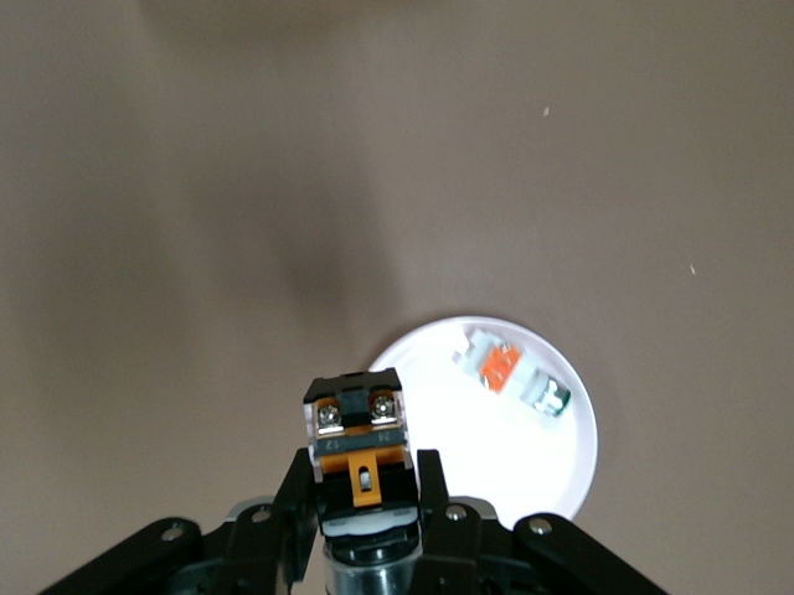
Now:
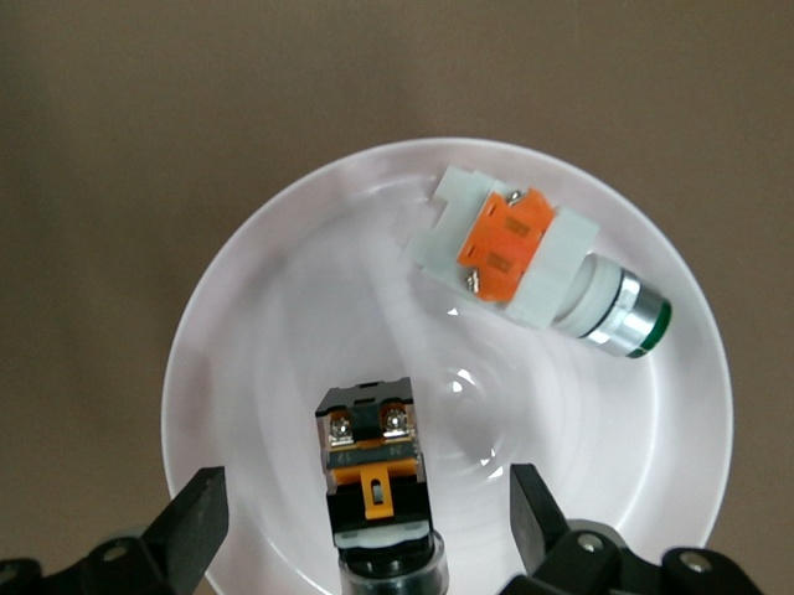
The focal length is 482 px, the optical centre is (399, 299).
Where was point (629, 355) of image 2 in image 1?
[553, 415]
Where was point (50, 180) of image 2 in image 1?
[293, 319]
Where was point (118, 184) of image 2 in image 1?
[324, 322]
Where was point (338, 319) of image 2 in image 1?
[422, 390]
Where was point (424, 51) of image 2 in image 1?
[468, 268]
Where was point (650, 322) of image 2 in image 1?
[560, 400]
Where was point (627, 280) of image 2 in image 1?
[551, 381]
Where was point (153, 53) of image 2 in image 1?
[343, 263]
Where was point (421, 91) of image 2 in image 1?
[465, 286]
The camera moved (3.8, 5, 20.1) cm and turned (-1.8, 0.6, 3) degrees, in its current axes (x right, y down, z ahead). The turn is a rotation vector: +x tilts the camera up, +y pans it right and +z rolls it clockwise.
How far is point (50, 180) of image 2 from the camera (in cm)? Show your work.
Match in image 1: (293, 319)
Lens distortion: small
Corrected for the turn = (293, 319) rotated by (1.8, -0.6, -3) degrees = (289, 310)
Disparity in x = 289 - 50 = 239 px
Pixels from centre = 289 - 399 = -110 px
Depth = (focal length · move right - pixels from centre · move ahead) / disparity = (482 · 3.8 - (-110) · 20.1) / 239 = (1831.6 - (-2211)) / 239 = 4042.6 / 239 = 16.9 cm
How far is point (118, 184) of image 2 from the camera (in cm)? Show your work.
Match in image 1: (324, 322)
Lens distortion: small
Corrected for the turn = (324, 322) rotated by (1.8, -0.6, -3) degrees = (320, 311)
Disparity in x = 320 - 118 = 202 px
Pixels from centre = 320 - 399 = -79 px
Depth = (focal length · move right - pixels from centre · move ahead) / disparity = (482 · 3.8 - (-79) · 20.1) / 202 = (1831.6 - (-1587.9)) / 202 = 3419.5 / 202 = 16.9 cm
